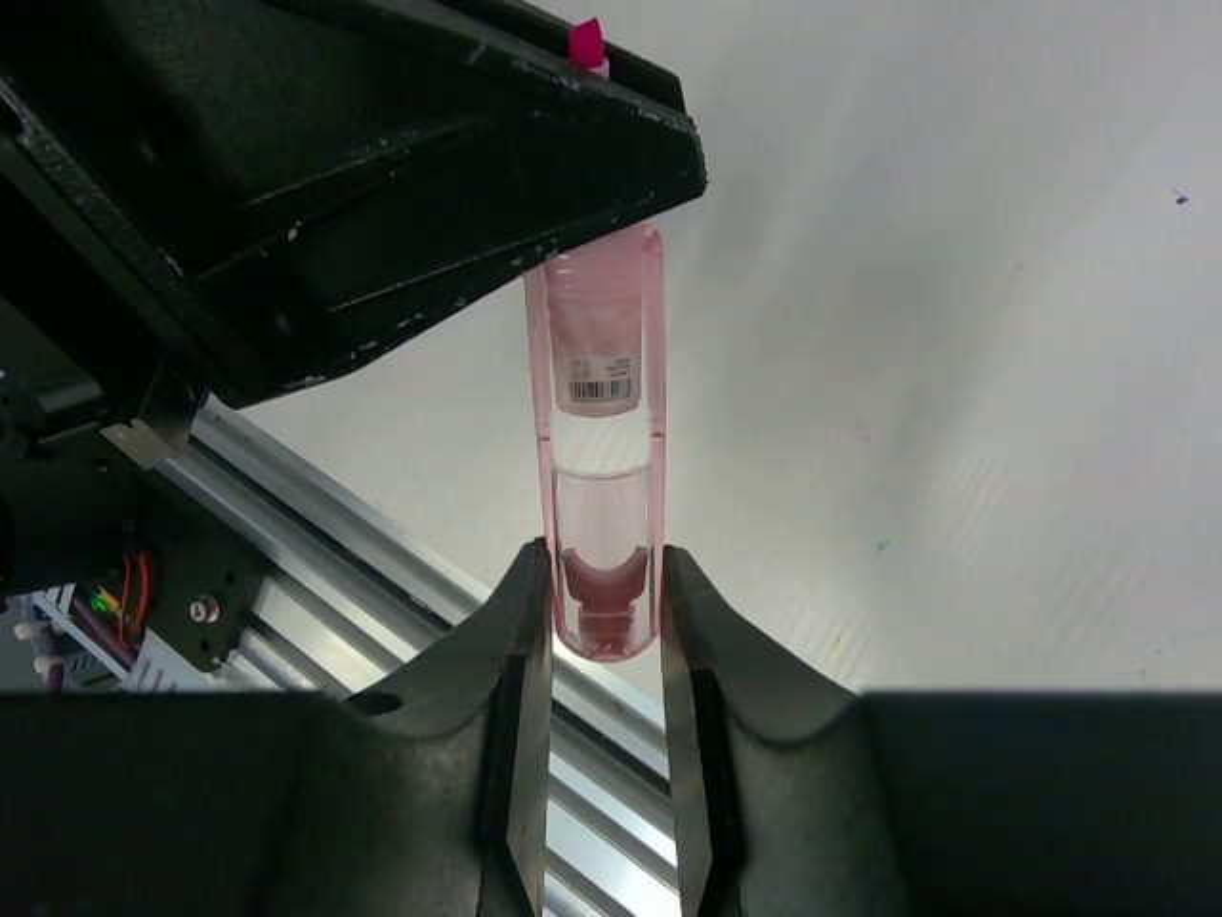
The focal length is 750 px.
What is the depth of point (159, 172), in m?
0.099
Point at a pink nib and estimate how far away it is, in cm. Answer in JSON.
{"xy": [587, 35], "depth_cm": 11.7}
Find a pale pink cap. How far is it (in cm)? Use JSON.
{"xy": [606, 478], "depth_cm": 14.2}
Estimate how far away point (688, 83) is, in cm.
26.8
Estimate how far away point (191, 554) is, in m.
0.363
